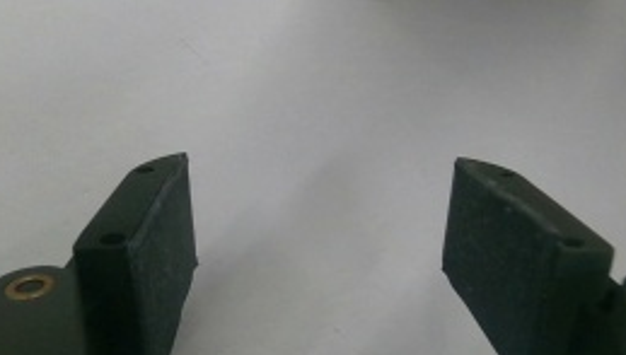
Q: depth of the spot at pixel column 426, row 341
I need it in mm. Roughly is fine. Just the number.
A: 126
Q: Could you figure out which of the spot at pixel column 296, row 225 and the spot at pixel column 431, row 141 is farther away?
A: spot at pixel column 431, row 141
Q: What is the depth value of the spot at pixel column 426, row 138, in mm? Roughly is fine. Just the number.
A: 158
